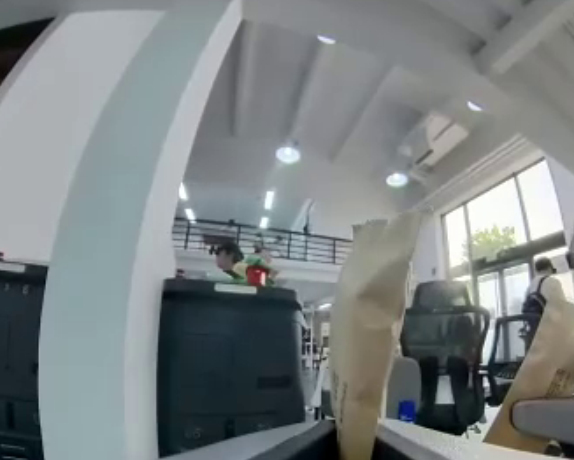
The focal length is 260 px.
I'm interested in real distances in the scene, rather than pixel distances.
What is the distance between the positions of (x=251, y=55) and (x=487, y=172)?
5272 mm

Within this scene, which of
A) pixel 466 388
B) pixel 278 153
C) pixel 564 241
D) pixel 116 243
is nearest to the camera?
pixel 116 243

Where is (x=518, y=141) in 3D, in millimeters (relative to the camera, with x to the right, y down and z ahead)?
(4145, -1899, 3794)

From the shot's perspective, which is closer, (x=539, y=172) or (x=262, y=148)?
(x=539, y=172)

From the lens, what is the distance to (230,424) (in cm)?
70.4

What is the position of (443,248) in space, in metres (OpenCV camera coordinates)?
(4.025, 0.366, 6.127)

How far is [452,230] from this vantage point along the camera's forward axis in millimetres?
6035

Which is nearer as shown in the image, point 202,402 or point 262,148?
point 202,402

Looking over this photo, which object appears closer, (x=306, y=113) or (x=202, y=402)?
(x=202, y=402)

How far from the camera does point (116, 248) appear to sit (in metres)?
0.56

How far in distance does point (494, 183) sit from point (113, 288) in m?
6.86

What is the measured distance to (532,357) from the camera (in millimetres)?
124

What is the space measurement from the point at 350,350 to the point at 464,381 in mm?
1524

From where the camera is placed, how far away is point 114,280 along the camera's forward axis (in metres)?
0.53

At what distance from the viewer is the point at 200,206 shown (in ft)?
22.36

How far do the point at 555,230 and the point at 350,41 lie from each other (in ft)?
16.72

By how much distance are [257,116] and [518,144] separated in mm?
5420

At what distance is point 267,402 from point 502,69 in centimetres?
215.6

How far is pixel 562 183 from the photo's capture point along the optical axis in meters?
3.25

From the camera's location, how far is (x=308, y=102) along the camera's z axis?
5.48m

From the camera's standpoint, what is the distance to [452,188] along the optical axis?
18.159 ft

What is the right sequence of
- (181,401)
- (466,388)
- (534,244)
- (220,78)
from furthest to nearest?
(220,78) > (534,244) > (466,388) > (181,401)

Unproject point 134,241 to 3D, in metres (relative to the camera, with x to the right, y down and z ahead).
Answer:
(-0.335, 0.015, 0.571)
